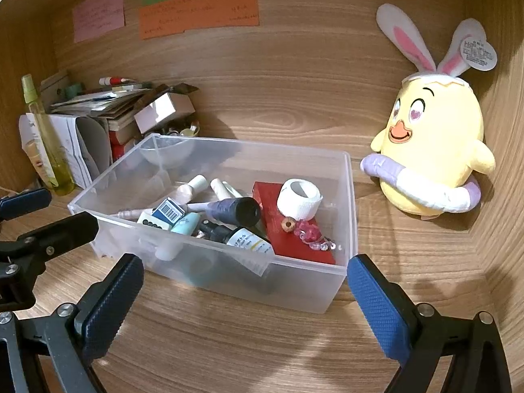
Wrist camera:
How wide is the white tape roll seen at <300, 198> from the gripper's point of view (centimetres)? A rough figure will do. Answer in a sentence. From the image, the width of the white tape roll seen at <300, 198> is estimated at 4cm.
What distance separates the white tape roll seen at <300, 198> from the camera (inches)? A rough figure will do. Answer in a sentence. The white tape roll seen at <300, 198> has a depth from the camera of 9in.
